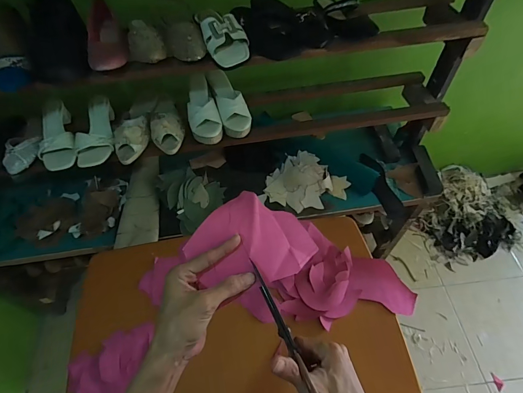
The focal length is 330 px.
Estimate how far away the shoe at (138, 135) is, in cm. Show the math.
Opposite edges: (137, 102), (125, 165)
Physical size across the line of sight ≈ 17.6 cm
Apparent size = sqrt((137 - 125)^2 + (165 - 102)^2) = 64 px
Distance from the camera = focal length * physical size / apparent size = 330 * 17.6 / 64 = 90.8 cm
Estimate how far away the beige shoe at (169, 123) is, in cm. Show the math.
Opposite edges: (156, 103), (177, 152)
Physical size across the line of sight ≈ 14.7 cm
Apparent size = sqrt((177 - 156)^2 + (152 - 103)^2) = 53 px
Distance from the camera = focal length * physical size / apparent size = 330 * 14.7 / 53 = 91.5 cm
